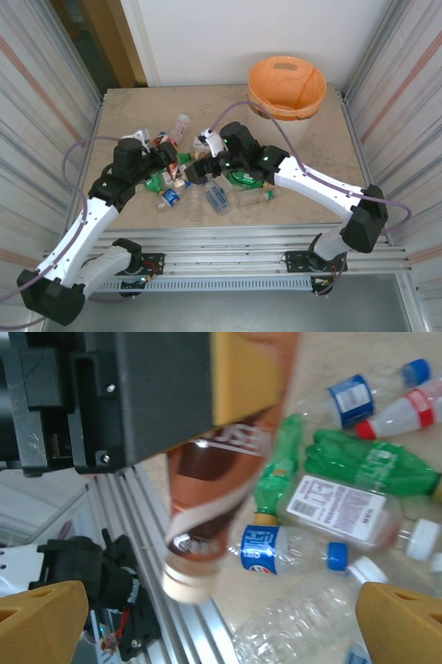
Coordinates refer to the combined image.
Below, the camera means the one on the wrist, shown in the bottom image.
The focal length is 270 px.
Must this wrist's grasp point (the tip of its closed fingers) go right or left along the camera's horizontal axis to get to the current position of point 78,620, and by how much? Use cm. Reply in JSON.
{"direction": "left", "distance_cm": 4.8}

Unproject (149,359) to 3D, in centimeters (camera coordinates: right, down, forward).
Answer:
(-2.6, -5.0, 10.0)

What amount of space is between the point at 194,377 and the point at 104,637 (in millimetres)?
442

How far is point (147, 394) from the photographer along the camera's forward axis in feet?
0.34

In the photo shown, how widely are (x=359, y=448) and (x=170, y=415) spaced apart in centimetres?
28.7

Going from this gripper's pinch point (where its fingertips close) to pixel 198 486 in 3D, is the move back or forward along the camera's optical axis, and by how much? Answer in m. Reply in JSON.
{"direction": "forward", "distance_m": 0.038}

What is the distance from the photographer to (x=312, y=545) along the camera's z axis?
30.6 centimetres

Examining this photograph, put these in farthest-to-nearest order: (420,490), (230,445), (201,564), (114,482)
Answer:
(114,482) > (420,490) > (201,564) > (230,445)

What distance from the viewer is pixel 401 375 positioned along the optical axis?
1.109 ft

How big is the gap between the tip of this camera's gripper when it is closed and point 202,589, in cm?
6.1

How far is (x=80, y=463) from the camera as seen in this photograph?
4.17 inches

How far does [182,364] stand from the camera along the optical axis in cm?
10.0

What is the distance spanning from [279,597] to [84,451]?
0.29m

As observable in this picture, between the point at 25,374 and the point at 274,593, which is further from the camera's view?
the point at 274,593

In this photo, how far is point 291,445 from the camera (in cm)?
36.0

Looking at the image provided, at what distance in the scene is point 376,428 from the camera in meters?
0.33

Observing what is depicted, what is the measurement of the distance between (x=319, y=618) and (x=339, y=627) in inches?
0.81

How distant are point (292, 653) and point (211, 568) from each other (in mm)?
214

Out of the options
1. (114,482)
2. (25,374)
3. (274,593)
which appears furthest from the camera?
(114,482)

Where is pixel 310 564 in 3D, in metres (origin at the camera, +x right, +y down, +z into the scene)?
(0.104, 0.077, 0.307)

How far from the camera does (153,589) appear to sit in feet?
1.39

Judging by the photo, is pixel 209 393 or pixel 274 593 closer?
pixel 209 393

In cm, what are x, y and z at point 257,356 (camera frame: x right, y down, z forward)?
(1.5, -5.6, 10.9)

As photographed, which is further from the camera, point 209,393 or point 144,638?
point 144,638

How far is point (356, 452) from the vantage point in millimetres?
317

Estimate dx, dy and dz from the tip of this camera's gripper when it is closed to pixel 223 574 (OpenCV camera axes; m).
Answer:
(0.005, 0.075, 0.284)

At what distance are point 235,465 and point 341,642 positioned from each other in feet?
0.84
